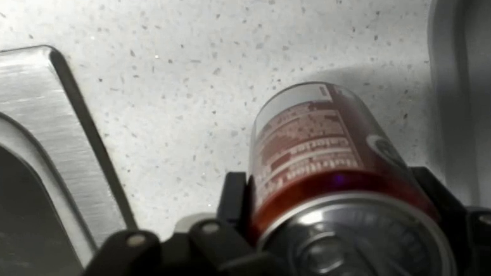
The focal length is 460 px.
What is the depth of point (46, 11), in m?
0.23
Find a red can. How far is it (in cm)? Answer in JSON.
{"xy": [344, 211], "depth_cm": 12.7}
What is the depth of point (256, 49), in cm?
23.4
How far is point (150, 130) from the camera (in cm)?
25.9
